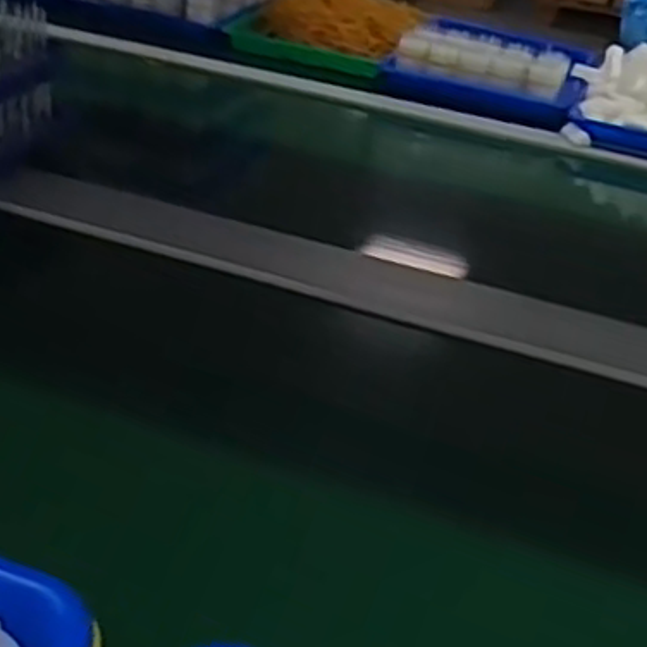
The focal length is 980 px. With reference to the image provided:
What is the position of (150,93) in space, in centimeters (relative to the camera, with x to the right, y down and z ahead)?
(-26.5, -35.0, 151.3)

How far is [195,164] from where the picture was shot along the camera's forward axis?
1.660 meters

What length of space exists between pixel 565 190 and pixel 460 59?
24.7 cm

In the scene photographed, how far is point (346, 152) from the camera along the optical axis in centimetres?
176.6

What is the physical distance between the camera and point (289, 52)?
1345mm

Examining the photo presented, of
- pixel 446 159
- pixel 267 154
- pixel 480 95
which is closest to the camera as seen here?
pixel 480 95

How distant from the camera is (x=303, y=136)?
1.713 m

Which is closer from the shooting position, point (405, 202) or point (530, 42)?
point (530, 42)

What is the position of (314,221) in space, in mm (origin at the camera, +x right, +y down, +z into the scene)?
(-18, -190, 1839)

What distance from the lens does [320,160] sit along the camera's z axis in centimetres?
177.0

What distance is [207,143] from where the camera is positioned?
5.384 ft

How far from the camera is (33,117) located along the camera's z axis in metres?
0.965

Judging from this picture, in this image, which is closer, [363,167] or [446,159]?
[446,159]

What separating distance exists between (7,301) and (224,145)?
2.156 feet

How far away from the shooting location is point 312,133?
171.4cm

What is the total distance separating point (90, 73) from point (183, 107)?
7.70 inches

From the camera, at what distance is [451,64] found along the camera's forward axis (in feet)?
4.122

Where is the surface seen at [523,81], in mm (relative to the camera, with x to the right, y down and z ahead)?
(249, -300, 1237)

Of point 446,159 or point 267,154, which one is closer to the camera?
point 446,159

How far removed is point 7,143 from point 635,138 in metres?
0.687

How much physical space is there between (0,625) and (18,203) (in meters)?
0.725

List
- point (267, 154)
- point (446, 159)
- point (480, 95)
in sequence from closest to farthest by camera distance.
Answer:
point (480, 95) < point (446, 159) < point (267, 154)

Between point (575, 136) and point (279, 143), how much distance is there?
65.8 centimetres
